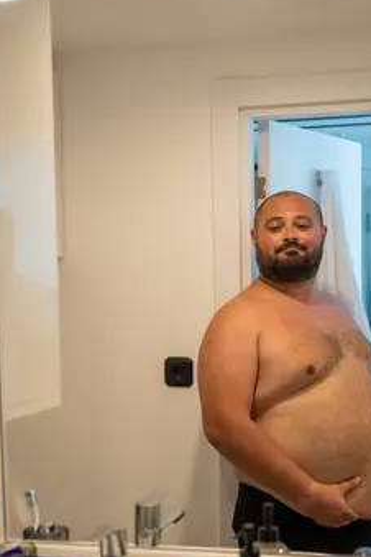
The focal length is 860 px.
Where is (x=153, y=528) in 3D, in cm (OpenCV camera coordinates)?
(-5, 42, 142)

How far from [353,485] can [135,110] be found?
0.70 meters

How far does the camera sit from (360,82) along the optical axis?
1.32 meters

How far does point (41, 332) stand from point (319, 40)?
26.1 inches

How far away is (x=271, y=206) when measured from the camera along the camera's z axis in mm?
1378

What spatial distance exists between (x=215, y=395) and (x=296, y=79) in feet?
1.68

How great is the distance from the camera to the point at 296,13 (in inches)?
53.9

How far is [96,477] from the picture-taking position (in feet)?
4.77

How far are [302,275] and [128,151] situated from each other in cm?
36

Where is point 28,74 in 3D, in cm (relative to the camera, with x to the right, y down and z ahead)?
(-26, -34, 148)

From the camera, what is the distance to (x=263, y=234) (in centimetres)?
138

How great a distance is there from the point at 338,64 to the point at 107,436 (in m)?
0.71

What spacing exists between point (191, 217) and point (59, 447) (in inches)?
17.9

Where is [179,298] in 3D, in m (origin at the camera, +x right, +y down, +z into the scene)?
(-0.01, 0.03, 1.43)

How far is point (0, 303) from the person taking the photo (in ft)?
4.93

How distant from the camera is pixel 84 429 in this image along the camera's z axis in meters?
1.47

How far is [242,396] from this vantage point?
1.35 metres

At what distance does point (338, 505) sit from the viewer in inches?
51.1
